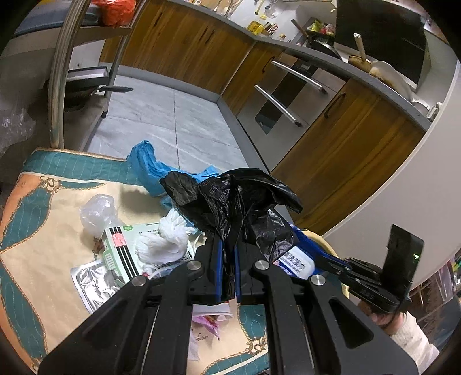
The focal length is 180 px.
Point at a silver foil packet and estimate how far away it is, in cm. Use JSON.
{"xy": [96, 283], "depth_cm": 14.7}
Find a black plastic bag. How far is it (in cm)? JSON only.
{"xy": [234, 203], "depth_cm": 10.5}
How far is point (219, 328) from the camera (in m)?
0.195
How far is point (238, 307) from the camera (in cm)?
23.2
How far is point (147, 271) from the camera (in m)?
0.164
